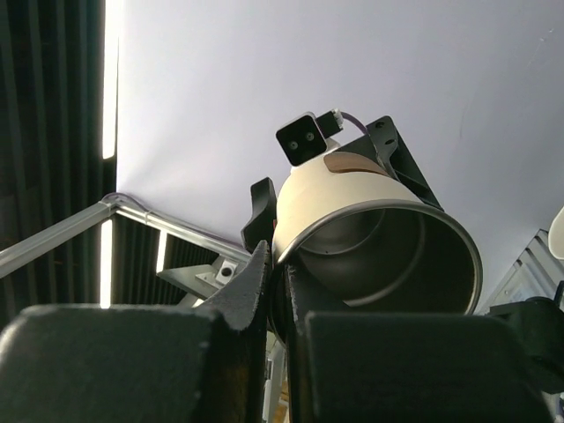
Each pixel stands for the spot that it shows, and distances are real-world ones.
> How far off is the spot at (490, 48) from the spot at (126, 248)? Round it.
3.3 metres.
> Depth to the spot at (64, 209), please. Round it.
2.2 metres.
> Let me check the distance from the spot at (64, 209) to the spot at (122, 226). Round it.
0.8 metres.
